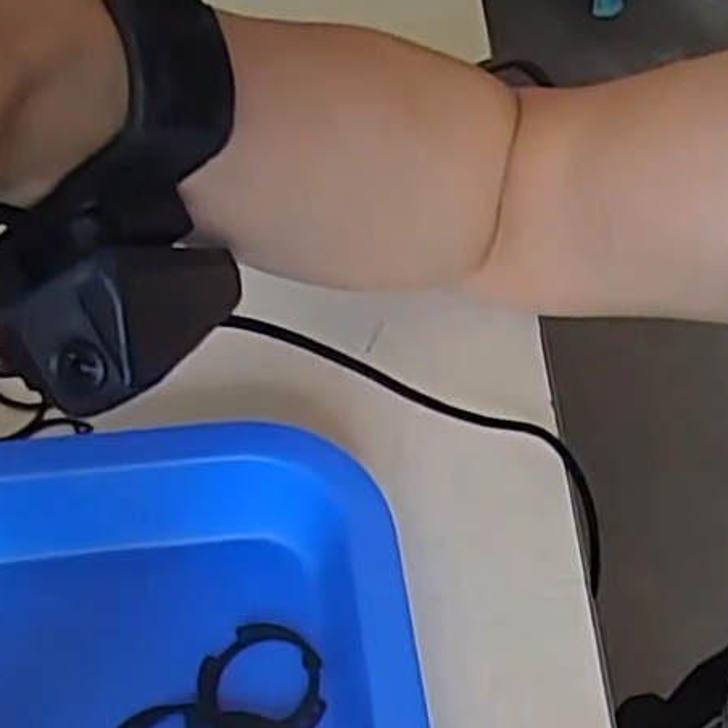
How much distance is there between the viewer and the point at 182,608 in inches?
12.72

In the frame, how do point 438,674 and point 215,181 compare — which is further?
point 438,674

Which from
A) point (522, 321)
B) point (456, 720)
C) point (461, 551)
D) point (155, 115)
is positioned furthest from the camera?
point (522, 321)

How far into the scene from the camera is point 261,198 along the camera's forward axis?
274mm

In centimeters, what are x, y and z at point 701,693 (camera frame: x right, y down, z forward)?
(16.7, 16.3, 48.8)

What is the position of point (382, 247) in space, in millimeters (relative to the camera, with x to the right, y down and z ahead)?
(6, -36, 324)

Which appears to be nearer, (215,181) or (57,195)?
(57,195)

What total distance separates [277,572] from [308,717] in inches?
1.95

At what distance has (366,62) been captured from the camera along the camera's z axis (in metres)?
0.309

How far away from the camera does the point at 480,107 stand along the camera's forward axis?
341mm

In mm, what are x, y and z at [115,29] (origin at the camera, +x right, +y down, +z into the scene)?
(-46, -62, 201)

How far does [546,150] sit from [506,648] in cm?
15.9

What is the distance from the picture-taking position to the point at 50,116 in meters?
0.202

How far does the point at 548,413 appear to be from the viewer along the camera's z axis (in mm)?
378

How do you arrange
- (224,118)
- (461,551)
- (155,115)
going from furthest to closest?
(461,551), (224,118), (155,115)

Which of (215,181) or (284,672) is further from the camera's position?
(284,672)

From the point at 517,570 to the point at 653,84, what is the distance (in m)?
0.160

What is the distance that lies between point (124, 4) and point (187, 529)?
6.82 inches

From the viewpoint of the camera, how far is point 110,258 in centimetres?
20.6

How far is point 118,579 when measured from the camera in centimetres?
32.8

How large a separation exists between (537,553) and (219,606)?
4.14 inches

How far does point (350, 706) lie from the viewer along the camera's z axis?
29.2 cm
